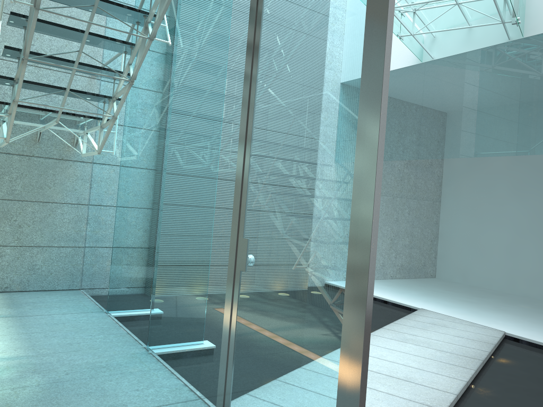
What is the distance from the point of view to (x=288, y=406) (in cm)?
169

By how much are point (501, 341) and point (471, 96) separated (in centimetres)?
231

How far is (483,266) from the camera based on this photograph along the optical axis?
6.82 meters

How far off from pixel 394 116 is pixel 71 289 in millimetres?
3891

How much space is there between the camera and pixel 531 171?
636 cm

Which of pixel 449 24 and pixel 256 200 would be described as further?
pixel 449 24

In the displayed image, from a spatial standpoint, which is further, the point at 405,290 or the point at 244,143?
the point at 405,290

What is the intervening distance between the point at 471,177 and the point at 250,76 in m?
5.89

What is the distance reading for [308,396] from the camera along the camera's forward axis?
1.61 meters

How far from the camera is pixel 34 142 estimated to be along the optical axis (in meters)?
4.22

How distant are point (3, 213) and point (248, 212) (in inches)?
120

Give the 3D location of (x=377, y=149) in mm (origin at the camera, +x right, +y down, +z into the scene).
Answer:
(323, -116, 1435)

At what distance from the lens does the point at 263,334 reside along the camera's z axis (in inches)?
73.5

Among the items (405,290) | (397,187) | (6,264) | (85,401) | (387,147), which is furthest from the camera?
(397,187)

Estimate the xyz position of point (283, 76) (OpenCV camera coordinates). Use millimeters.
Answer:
(51, -451, 1905)

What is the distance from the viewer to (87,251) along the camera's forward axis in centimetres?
435

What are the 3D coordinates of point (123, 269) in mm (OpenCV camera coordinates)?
(-1074, 598, 3417)

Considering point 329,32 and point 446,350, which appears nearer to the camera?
point 329,32

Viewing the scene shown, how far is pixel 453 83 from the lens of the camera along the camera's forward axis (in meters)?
4.83

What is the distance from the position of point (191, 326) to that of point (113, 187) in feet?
5.95

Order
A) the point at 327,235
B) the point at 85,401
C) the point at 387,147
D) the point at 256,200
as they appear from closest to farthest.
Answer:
the point at 327,235 → the point at 256,200 → the point at 85,401 → the point at 387,147

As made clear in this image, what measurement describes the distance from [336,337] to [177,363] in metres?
1.30

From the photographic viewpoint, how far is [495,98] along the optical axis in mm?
4435
